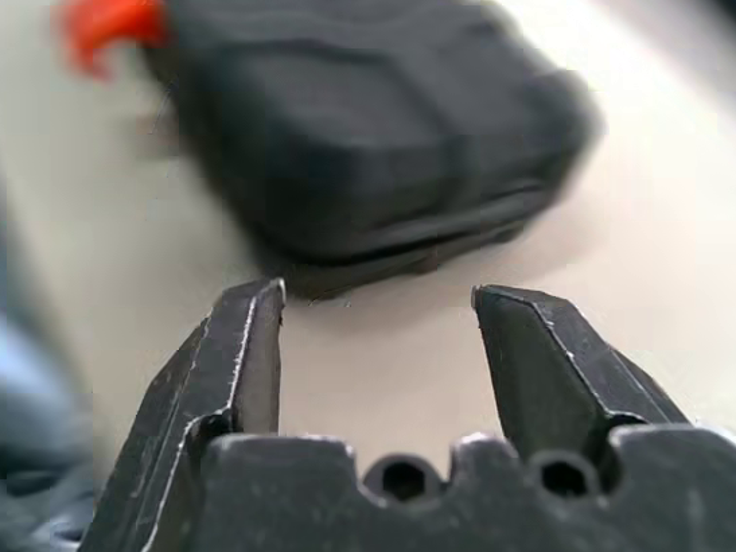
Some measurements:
Between point x=427, y=132 and point x=544, y=185, the one that lies farther from the camera is point x=544, y=185.
The straight-line distance between point x=26, y=273 and point x=544, y=185 is 18.3 cm.
In this image, the depth of point x=320, y=14 is roughly 19.6 cm.
The Euclidean distance from point x=320, y=14 to point x=542, y=98 measures 8.7 cm.
The distance between the camera and point x=310, y=6 comes out to 19.7 cm.
